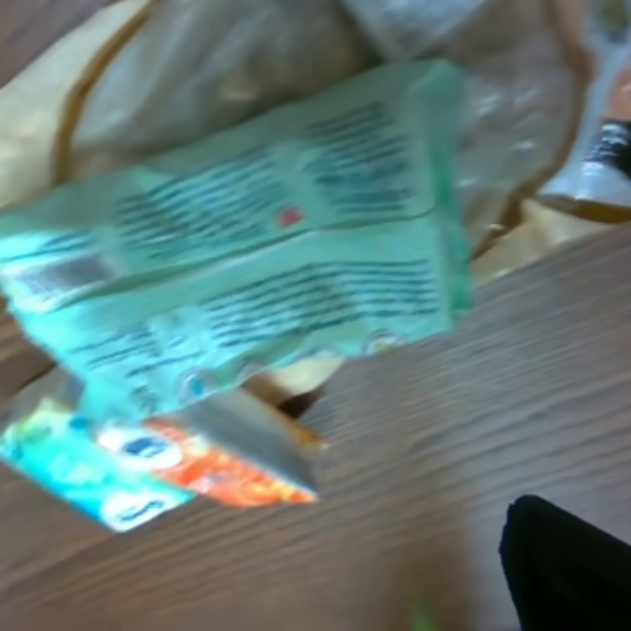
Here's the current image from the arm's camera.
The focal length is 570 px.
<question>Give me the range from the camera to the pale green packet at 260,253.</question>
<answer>Roughly 13.8 centimetres from the viewpoint.</answer>
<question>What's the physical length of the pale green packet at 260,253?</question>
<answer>Best guess, 11.2 centimetres.</answer>
